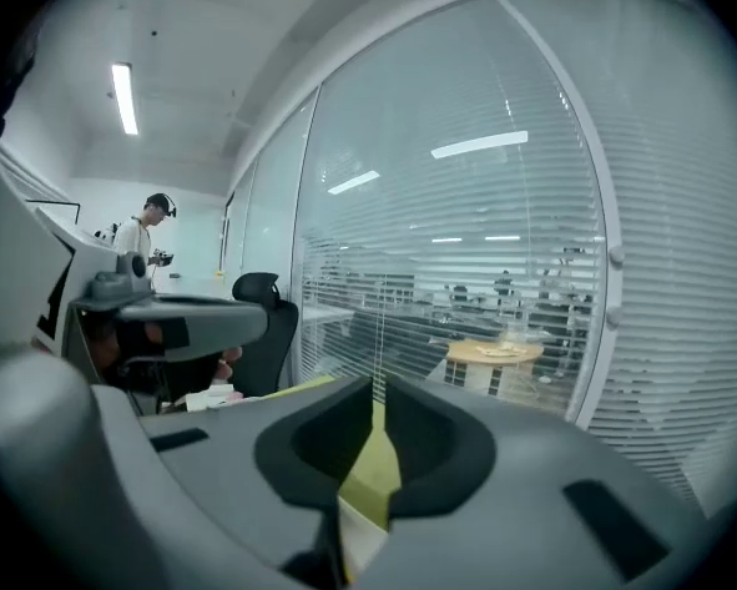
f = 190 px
1. Find the distance between point column 294, row 125 and point column 480, row 245.
1) 5.87 meters
2) 1.41 meters
3) 3.65 meters
4) 2.27 meters
2
2. is point column 294, row 125 nearer to camera compared to point column 366, row 223
1) No
2) Yes
1
3. For the log: distance between point column 366, row 223 and point column 382, row 317?
1) 0.04 meters
2) 0.08 meters
3) 0.15 meters
4) 0.30 meters
4
4. Report the depth value at point column 480, row 245.
1) 0.18 meters
2) 0.36 meters
3) 0.04 meters
4) 0.09 meters
2
